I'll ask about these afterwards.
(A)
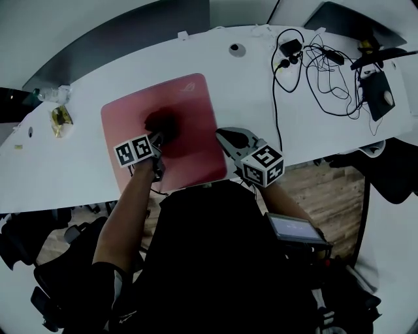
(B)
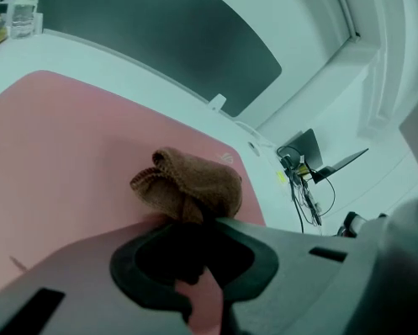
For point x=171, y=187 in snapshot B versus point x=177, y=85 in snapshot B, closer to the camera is point x=171, y=187 in snapshot B.
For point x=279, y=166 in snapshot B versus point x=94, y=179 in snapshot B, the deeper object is point x=279, y=166 in snapshot B.
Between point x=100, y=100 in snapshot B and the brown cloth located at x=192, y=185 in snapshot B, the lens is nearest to the brown cloth located at x=192, y=185 in snapshot B.
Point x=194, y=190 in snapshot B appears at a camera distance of 9.9 centimetres.
